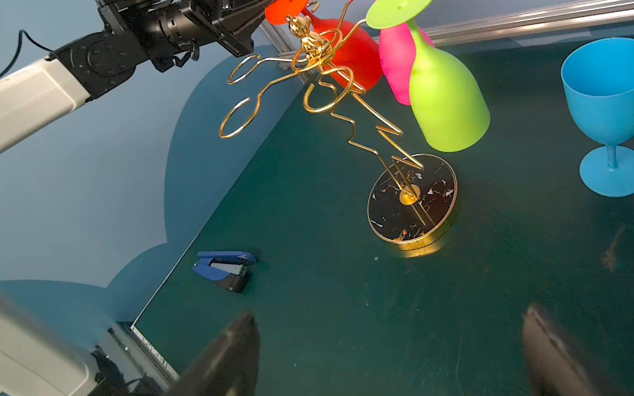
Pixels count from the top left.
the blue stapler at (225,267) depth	72.1 cm
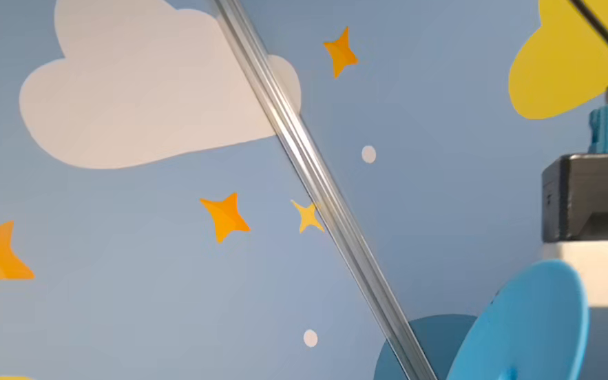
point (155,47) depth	71.7 cm
